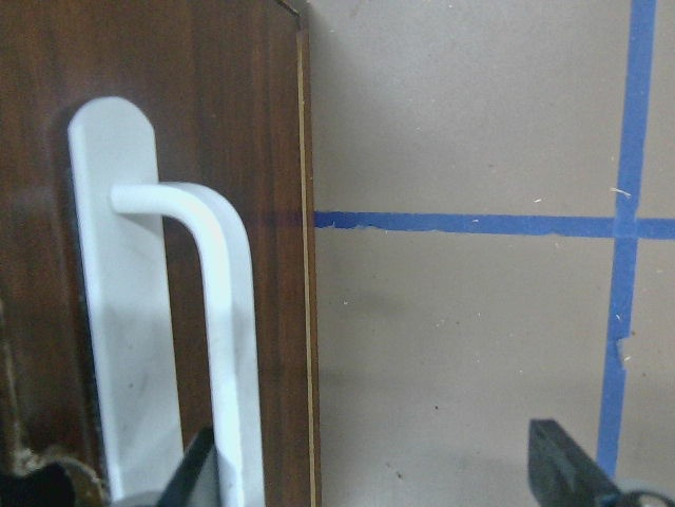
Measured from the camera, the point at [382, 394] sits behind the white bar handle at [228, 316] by 168 mm.
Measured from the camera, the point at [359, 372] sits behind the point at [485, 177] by 40 mm.
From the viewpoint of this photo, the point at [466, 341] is 266 mm away.
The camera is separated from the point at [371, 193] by 270 mm.
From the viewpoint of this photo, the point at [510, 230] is 250 mm away.
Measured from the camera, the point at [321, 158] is 276 mm away.
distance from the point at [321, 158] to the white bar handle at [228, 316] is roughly 172 mm
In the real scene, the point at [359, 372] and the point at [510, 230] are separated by 119 mm, point to point.
